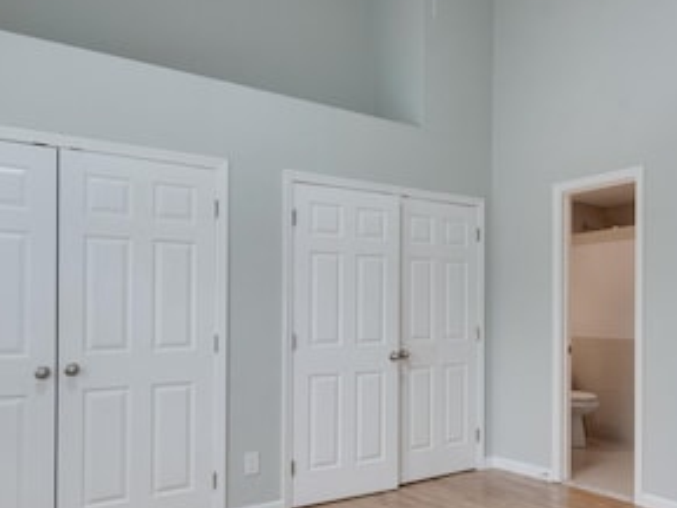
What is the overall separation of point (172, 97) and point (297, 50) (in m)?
1.55

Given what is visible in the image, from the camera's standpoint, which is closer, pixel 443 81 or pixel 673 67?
pixel 673 67

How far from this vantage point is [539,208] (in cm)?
463

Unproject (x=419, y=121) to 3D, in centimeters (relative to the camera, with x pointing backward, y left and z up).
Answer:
(-478, -62, 94)

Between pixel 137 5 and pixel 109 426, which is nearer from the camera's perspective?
pixel 109 426

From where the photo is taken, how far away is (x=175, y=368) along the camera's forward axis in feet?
12.3

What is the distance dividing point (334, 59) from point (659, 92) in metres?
2.47

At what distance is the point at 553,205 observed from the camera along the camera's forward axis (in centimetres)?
451

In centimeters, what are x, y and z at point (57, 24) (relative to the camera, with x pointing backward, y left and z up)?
(-443, 162, 134)

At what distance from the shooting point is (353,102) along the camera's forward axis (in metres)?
5.33

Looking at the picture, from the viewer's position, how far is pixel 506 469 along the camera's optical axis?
15.4 ft

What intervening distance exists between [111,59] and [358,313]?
1.98 m

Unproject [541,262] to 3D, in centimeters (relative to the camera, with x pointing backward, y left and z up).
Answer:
(-459, -149, -6)

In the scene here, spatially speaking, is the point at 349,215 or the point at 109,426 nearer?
the point at 109,426

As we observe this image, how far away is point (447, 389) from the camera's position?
4703 mm

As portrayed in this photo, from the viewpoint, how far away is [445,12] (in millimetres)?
4940

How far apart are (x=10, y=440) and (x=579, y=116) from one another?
12.4ft

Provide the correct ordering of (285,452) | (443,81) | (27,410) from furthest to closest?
(443,81) > (285,452) > (27,410)

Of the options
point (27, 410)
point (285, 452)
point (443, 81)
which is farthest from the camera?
point (443, 81)

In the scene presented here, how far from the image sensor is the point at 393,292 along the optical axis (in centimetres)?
449

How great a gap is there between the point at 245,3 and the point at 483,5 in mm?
1761

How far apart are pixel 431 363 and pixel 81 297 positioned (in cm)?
230

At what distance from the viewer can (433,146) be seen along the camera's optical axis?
479 cm
